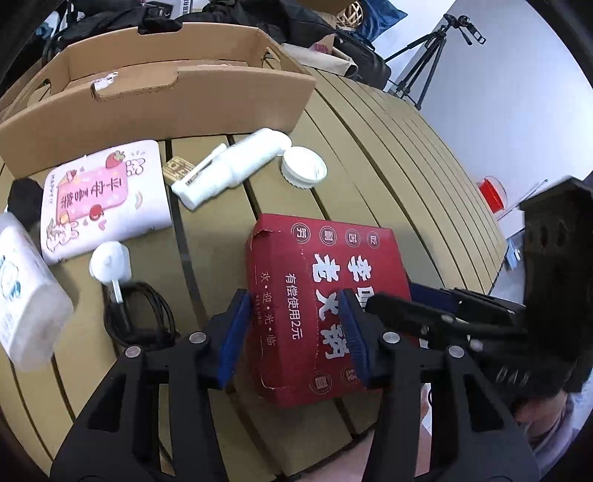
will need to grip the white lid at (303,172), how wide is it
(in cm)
approximately 3.9 cm
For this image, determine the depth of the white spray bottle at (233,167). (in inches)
approximately 5.8 in
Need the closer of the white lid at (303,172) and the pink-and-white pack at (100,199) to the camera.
the pink-and-white pack
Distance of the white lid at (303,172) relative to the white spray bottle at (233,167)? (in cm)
approximately 6.1 cm
